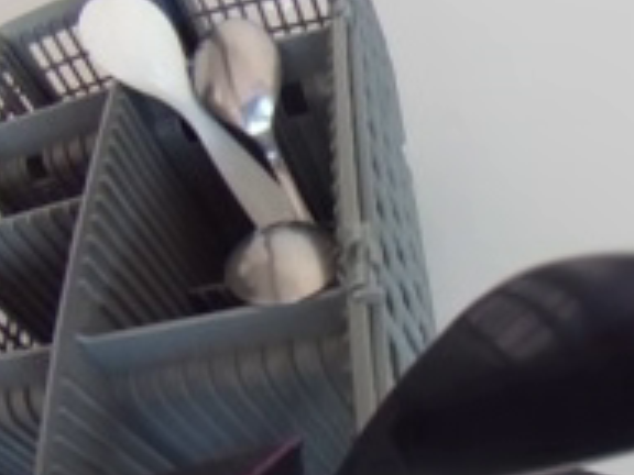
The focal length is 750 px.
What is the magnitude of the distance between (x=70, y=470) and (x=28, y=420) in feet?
0.122

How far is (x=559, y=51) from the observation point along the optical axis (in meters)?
0.354

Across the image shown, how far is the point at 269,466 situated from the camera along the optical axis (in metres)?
0.088

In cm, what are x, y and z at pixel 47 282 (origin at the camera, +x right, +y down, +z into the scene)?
(-8.8, 1.4, 23.4)

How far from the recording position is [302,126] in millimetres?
246

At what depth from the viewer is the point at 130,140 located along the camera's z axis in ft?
0.747

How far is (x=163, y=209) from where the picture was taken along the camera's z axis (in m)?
0.238

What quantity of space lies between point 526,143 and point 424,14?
11.8 cm

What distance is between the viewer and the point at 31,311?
0.795ft

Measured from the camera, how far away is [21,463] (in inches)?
8.06

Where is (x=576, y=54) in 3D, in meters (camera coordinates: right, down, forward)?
(0.127, -0.092, 0.349)

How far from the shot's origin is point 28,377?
0.186 meters

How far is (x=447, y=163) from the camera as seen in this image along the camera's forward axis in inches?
12.91

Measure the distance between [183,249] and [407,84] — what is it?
17.3 centimetres

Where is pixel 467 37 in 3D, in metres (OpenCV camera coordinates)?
(0.077, -0.105, 0.378)
